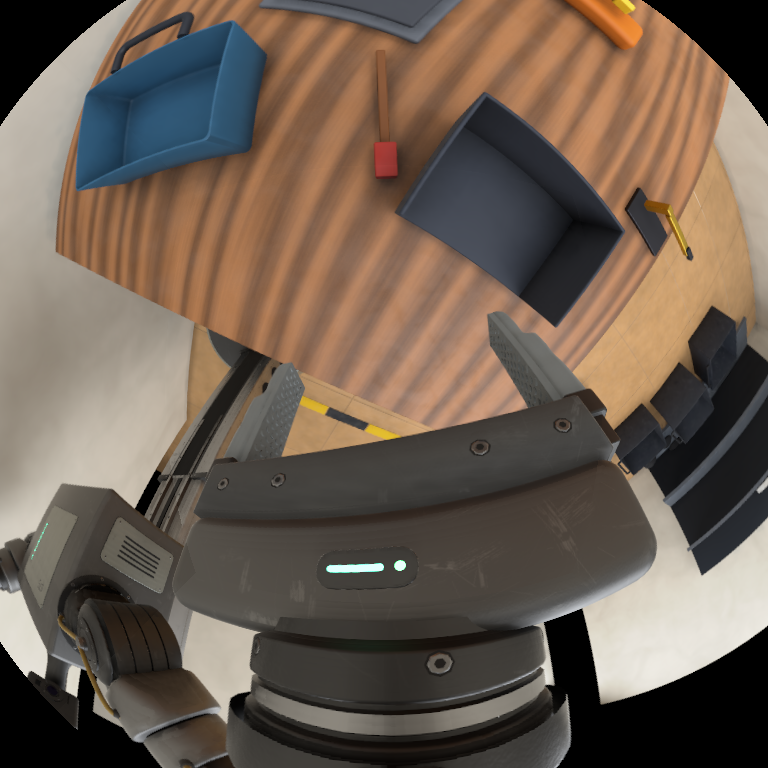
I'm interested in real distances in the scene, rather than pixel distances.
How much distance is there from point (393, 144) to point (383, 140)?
0.018 meters

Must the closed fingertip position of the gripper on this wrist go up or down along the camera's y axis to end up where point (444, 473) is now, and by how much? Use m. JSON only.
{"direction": "down", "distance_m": 0.036}

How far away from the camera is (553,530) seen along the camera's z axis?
0.122 feet

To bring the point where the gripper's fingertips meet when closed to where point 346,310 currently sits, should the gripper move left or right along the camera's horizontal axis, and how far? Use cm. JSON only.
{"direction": "left", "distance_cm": 4.8}

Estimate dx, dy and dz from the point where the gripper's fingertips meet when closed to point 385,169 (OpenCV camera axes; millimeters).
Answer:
(-2, -189, 61)

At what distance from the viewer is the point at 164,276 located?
283 mm

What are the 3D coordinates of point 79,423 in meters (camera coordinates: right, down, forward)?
(-0.975, 0.127, 0.499)

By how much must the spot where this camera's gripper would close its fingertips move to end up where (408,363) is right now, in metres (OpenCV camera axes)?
(0.030, -0.010, 0.219)

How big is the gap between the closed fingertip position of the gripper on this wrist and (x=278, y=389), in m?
0.062

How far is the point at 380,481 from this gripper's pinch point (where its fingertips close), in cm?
10.1

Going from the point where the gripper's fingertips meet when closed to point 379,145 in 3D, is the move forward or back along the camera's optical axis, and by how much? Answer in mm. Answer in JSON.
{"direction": "forward", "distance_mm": 46}

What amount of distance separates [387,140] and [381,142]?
15mm

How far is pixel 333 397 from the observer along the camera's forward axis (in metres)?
1.513

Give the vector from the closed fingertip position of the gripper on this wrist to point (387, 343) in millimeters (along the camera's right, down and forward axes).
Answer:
(1, -34, 202)

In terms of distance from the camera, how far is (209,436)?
60.8 cm

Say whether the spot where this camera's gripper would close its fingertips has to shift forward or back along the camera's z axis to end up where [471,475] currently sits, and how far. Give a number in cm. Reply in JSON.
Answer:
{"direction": "back", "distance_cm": 9.9}

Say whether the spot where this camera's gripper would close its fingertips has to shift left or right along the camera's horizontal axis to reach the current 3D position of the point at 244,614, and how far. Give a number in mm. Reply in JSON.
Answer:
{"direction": "left", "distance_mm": 31}

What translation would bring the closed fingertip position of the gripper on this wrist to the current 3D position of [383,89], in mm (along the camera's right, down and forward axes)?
(-4, -276, 14)

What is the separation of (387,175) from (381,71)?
0.428 ft

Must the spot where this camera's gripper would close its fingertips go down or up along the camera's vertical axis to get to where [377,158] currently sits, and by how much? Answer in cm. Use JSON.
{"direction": "up", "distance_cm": 19.8}
